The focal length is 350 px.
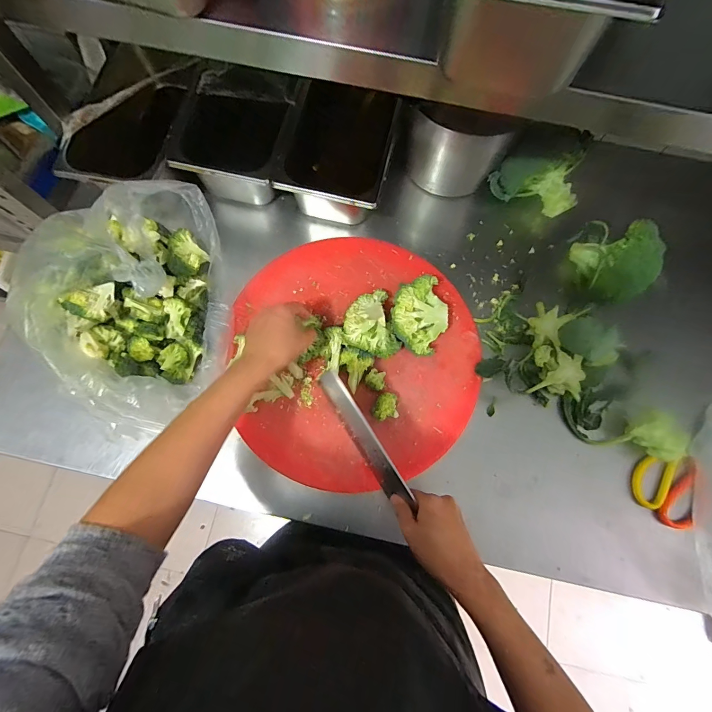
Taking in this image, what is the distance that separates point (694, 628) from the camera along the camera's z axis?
1.151 meters

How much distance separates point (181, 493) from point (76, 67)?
2.757 feet

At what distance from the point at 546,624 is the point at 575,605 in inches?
4.53

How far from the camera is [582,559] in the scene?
50.3 cm

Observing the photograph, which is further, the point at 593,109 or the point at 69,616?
the point at 593,109

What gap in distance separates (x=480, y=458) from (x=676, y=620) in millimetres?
1327

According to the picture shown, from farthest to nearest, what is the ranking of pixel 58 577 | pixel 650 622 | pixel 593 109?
pixel 650 622 → pixel 593 109 → pixel 58 577

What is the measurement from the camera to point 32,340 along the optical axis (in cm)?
43.6

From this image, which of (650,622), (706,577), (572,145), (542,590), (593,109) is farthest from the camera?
(650,622)

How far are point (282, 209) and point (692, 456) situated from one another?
0.769 meters

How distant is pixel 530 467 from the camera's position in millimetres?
539

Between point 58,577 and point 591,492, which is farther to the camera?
point 591,492

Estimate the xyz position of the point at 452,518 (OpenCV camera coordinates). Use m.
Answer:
(0.104, 0.176, 0.383)

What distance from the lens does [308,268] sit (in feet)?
1.945

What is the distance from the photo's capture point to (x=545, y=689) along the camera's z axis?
0.290 m

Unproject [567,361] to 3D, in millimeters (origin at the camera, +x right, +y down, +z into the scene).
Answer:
(311, 9, 521)

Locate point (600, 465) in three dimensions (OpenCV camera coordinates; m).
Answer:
(0.368, 0.164, 0.532)

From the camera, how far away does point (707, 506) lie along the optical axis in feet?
1.602

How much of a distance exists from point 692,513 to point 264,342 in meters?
0.640

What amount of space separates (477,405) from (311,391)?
10.26 inches

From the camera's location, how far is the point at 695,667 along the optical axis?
1.164 meters

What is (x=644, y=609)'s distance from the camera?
1.286 m

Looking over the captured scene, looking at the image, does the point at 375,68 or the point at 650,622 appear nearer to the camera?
the point at 375,68
